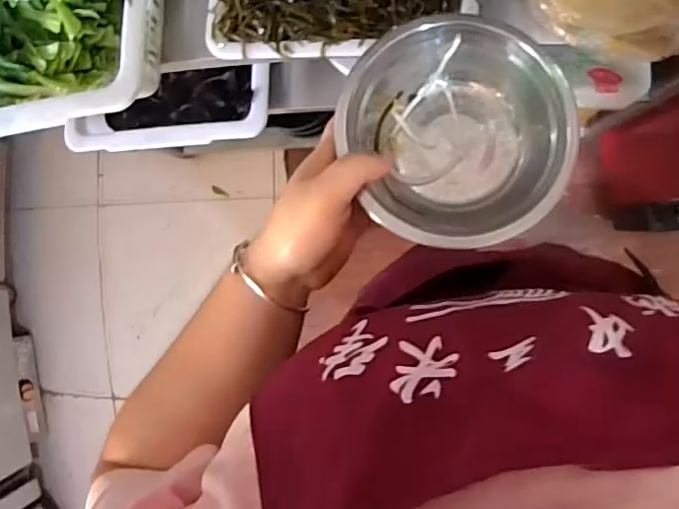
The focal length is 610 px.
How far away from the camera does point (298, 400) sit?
10.73 inches

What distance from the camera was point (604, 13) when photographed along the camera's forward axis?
0.467 metres

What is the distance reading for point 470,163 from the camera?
0.429 meters

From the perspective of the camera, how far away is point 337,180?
36.0cm

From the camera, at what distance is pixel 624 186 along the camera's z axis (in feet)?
4.503

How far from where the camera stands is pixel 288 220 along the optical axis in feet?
1.211

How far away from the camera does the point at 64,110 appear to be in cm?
52.2
